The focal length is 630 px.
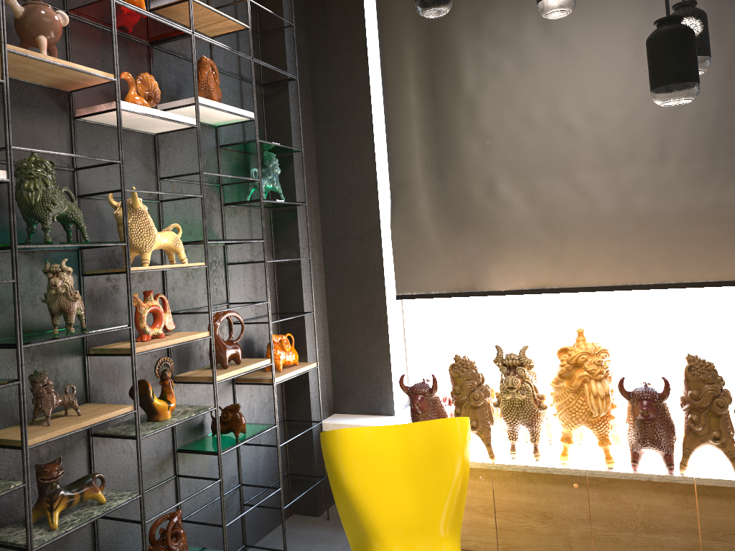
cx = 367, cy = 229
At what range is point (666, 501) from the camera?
2.85m

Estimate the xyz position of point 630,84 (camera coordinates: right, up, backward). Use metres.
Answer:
(1.44, 0.80, -3.49)

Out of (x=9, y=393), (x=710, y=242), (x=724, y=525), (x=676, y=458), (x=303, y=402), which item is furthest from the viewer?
(x=303, y=402)

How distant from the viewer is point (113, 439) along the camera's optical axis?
109 inches

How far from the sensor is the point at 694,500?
281cm

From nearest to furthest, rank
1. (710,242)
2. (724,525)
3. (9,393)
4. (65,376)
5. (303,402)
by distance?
(9,393) → (65,376) → (724,525) → (710,242) → (303,402)

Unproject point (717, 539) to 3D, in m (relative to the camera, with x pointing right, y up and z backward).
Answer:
(1.53, -1.35, -2.77)

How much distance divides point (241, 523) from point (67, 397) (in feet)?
5.13

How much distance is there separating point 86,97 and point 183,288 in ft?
3.41

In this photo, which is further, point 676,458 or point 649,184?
point 649,184

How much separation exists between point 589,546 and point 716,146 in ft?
6.90

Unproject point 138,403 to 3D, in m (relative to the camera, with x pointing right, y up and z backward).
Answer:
(-0.92, -0.70, -2.57)

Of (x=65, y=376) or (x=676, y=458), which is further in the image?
(x=676, y=458)

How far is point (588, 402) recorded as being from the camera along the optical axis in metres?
2.89

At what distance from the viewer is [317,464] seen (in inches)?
157

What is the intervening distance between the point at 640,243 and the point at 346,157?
187 cm

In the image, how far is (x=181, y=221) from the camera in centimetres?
329

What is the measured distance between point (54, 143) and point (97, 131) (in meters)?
0.25

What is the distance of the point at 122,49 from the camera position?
301 cm

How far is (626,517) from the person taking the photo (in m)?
2.92

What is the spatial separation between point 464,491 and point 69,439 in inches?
64.4

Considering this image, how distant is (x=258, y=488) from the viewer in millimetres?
3703
